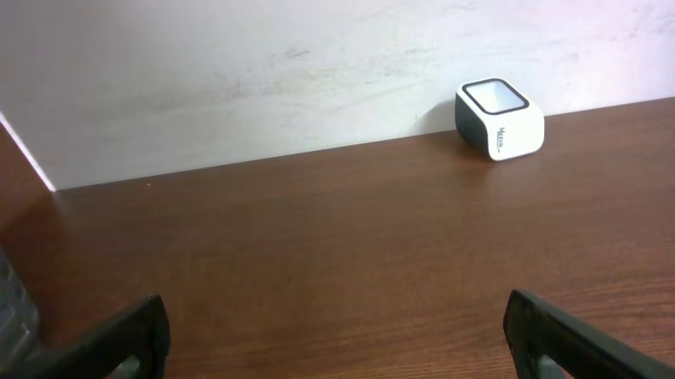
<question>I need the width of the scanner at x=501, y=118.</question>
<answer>~12.7 centimeters</answer>
